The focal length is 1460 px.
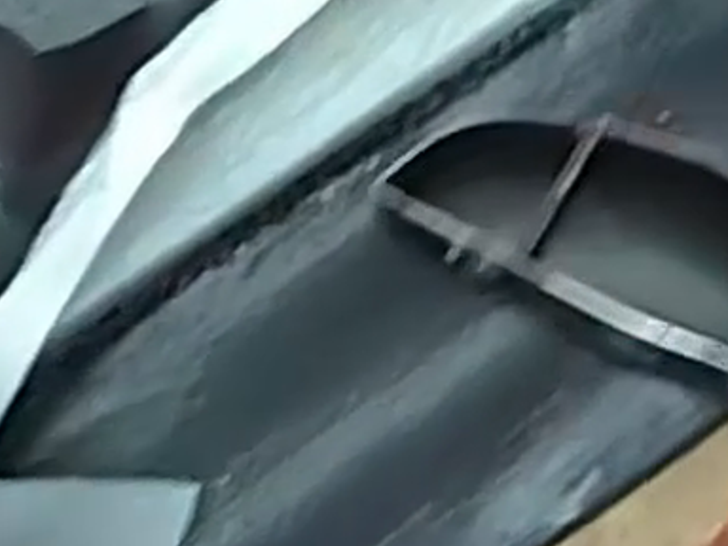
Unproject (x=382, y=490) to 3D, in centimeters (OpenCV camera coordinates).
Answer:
(0.6, 7.2, 48.4)

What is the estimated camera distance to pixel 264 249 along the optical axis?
0.495 metres

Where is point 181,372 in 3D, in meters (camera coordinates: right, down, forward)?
(-0.061, 0.033, 0.494)

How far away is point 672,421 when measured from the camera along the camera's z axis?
0.467m

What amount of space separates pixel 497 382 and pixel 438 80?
102 millimetres

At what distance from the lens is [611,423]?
1.533ft

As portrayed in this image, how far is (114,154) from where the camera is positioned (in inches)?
17.55

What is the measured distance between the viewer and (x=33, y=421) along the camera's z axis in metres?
0.482

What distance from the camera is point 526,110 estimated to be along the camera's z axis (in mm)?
489

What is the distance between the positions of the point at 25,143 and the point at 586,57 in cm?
18.7

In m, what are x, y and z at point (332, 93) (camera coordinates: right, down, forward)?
(-0.010, -0.058, 0.472)

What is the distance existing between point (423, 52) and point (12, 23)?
0.132m

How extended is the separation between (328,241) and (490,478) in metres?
0.095

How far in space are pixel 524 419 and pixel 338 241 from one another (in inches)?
3.38

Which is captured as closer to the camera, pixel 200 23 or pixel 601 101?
pixel 200 23

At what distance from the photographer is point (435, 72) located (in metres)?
0.478

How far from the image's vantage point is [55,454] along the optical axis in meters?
0.486

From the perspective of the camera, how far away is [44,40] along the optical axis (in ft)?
1.552

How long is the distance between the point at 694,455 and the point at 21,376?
8.55 inches
